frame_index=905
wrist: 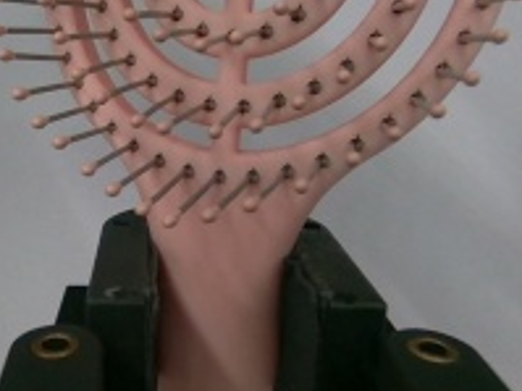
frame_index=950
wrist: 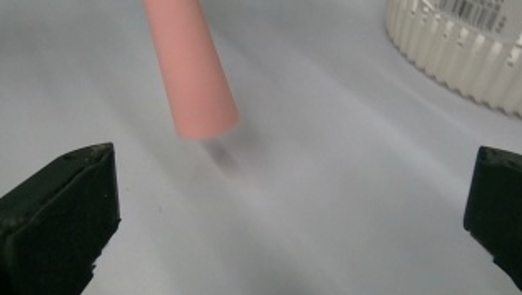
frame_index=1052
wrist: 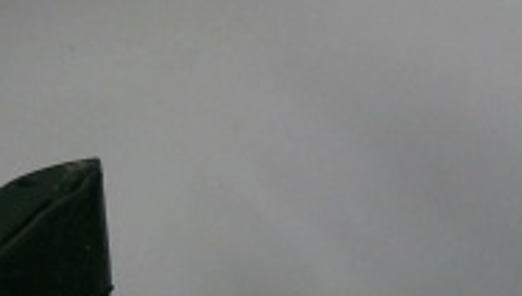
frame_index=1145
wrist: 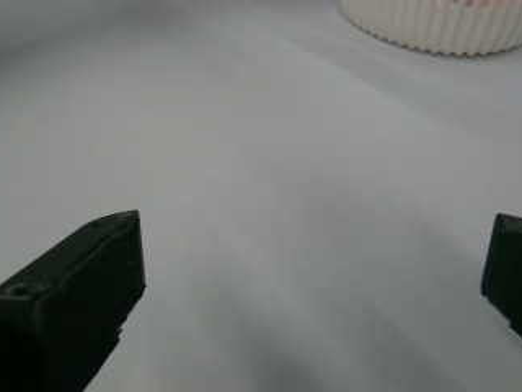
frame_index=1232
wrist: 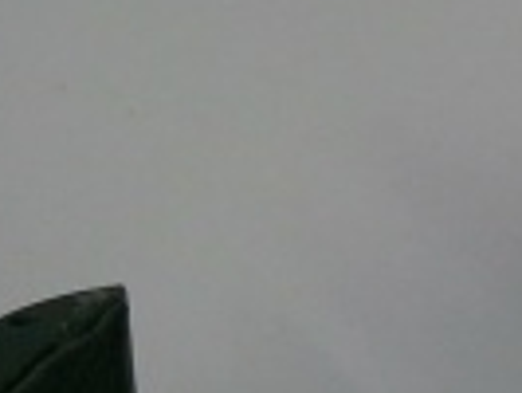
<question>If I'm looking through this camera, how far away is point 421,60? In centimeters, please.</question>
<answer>Looks like 20.0 centimeters.</answer>
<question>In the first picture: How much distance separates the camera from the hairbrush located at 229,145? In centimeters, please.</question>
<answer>7.7 centimeters, roughly.</answer>
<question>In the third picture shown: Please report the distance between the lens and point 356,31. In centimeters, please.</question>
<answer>The camera is 19.5 centimeters from point 356,31.</answer>
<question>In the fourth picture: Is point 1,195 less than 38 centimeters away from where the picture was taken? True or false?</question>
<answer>true</answer>
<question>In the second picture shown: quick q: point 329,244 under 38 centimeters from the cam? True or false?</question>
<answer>true</answer>
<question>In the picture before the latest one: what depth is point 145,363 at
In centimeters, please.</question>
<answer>12.6 centimeters from the camera.</answer>
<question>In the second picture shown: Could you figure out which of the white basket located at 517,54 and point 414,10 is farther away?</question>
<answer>Probably point 414,10.</answer>
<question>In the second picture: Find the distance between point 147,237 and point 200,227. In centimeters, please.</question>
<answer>It comes to 2.5 centimeters.</answer>
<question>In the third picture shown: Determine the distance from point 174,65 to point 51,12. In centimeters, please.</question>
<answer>Approximately 6.7 centimeters.</answer>
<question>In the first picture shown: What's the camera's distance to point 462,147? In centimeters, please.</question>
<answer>I'd say 23.9 centimeters.</answer>
